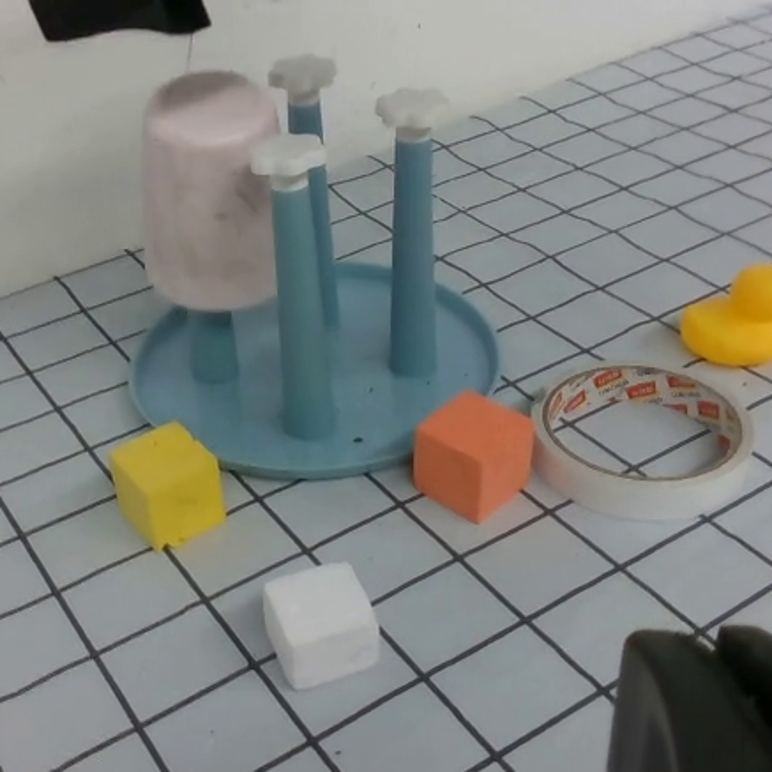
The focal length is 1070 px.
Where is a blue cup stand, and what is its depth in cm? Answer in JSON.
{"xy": [454, 354], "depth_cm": 55.7}
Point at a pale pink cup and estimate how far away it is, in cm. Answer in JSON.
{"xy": [211, 186], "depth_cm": 45.4}
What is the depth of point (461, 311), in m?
0.591
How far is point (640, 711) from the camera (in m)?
0.105
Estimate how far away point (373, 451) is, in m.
0.491
